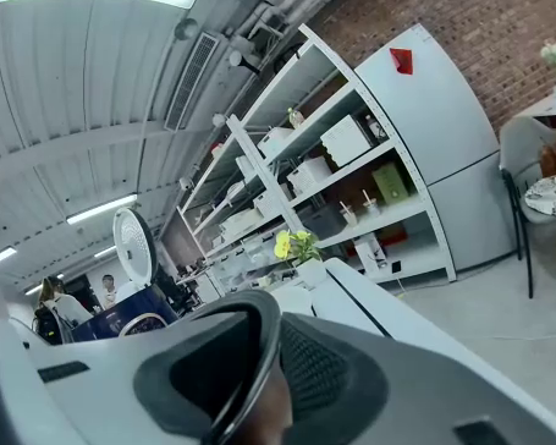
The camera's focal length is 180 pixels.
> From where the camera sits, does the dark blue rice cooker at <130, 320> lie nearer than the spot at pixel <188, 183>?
yes
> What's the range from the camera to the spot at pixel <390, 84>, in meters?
0.840
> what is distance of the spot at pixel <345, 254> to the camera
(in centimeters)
196.9
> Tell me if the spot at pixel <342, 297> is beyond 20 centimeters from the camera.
yes
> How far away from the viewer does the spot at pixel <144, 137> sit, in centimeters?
182.9
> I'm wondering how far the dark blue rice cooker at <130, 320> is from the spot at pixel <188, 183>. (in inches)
104.9
